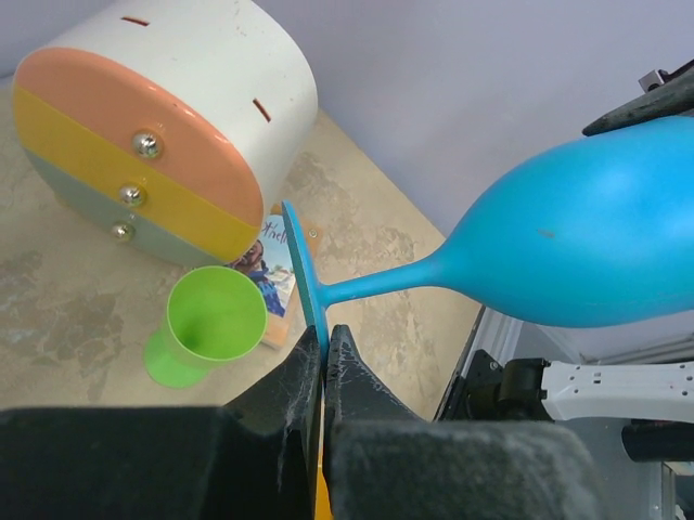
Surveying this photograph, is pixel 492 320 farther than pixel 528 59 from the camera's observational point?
Yes

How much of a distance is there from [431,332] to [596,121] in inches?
21.13

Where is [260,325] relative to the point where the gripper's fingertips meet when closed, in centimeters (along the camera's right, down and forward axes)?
(-7.3, 3.0, 22.5)

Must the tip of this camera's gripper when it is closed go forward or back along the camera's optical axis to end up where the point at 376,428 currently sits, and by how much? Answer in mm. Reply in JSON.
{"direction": "back", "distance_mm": 115}

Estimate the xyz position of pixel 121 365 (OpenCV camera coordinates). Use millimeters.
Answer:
(-245, 108, 444)

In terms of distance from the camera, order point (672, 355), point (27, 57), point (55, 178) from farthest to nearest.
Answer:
point (672, 355), point (55, 178), point (27, 57)

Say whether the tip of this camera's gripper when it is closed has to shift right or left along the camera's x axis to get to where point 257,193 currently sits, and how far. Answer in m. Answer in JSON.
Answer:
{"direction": "left", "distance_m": 0.073}

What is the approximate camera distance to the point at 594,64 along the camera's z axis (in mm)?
568

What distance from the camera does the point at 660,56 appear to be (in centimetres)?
53.1

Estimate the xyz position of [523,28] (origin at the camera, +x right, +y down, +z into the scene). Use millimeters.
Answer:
(238, -327, 581)

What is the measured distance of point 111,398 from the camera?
0.428m

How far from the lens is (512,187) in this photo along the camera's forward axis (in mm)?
164

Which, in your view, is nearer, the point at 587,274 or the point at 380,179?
the point at 587,274

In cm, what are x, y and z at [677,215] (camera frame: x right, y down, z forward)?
(11.0, -1.6, 14.1)

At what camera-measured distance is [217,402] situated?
48.1 cm

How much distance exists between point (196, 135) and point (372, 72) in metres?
0.483

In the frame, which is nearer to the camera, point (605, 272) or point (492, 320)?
point (605, 272)

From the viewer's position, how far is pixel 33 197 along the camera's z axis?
0.459 m

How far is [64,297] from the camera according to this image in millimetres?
440

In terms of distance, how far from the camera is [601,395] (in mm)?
499

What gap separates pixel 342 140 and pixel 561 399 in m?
0.540

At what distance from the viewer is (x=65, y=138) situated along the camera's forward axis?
360 millimetres

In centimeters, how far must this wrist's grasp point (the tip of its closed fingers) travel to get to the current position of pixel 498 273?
6.6

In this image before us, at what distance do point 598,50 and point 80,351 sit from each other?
725 mm

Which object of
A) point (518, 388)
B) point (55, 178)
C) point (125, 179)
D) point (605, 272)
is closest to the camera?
point (605, 272)

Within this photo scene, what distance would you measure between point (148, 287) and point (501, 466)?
0.521 meters

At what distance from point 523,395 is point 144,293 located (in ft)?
1.622
